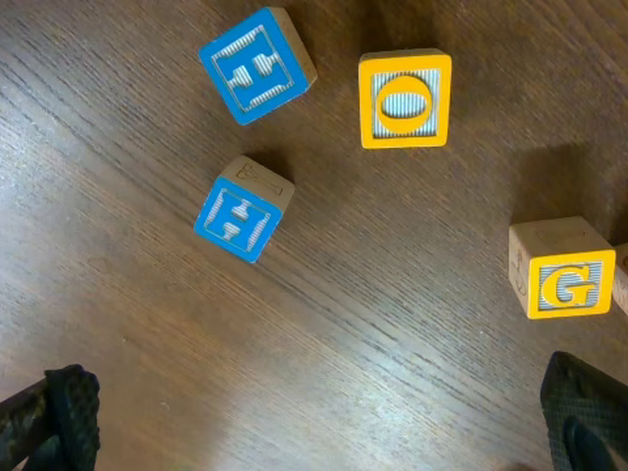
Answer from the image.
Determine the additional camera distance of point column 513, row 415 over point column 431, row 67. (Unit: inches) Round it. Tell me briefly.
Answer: 4 inches behind.
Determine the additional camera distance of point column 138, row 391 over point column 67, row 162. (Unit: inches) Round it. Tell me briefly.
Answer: 3 inches.
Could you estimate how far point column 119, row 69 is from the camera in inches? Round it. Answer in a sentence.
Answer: Its depth is about 7 inches.
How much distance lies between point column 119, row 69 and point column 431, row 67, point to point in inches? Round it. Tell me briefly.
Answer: About 5 inches.
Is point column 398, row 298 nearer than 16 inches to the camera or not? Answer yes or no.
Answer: Yes.
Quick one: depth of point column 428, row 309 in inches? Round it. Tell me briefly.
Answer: 9 inches.
